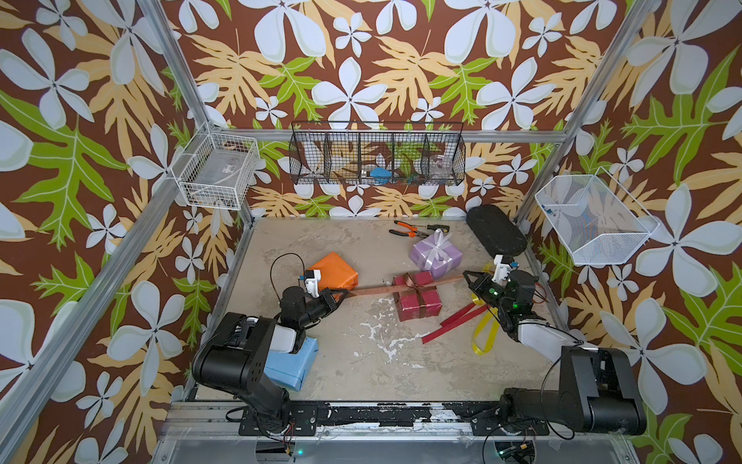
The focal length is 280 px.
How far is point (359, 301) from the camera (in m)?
0.99
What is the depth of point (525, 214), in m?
1.22
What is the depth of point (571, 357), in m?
0.46
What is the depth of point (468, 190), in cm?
116.6
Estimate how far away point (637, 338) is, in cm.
70.6
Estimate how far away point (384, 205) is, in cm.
122.5
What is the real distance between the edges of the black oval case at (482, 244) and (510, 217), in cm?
17.5
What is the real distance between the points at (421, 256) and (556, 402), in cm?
58.8
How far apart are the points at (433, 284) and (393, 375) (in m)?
0.30
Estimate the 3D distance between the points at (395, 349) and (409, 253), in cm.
38.3
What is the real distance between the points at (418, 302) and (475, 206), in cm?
56.6
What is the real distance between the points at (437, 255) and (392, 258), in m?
0.18
